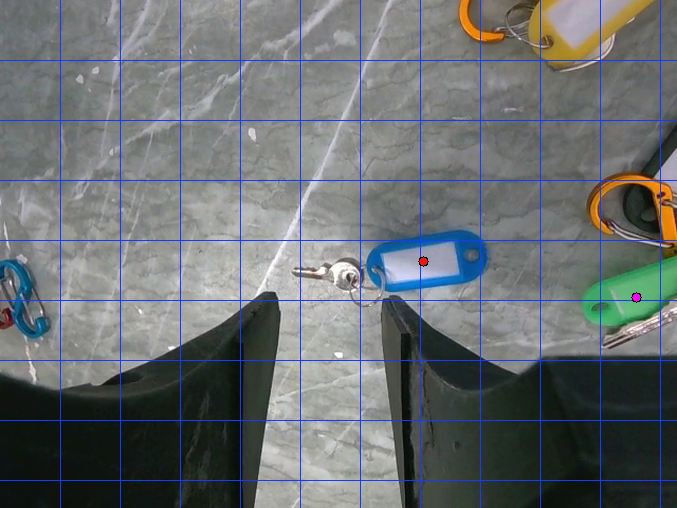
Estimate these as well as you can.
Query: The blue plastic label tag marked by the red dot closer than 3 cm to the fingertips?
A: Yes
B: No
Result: B
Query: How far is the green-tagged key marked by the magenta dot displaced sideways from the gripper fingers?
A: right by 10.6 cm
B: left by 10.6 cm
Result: A
